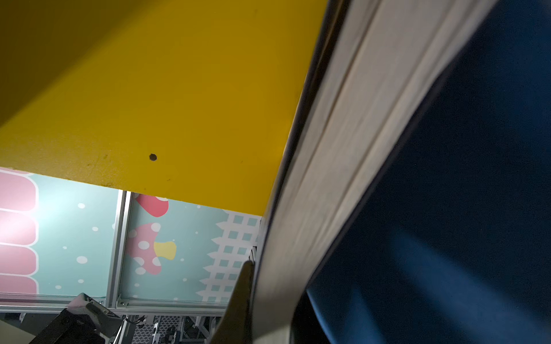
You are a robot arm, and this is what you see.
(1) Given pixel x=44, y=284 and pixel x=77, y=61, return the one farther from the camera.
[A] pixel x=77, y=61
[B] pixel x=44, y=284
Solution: B
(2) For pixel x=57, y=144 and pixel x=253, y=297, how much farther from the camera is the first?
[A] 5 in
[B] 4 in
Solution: B
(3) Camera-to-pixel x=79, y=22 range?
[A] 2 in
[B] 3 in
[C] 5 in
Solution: C
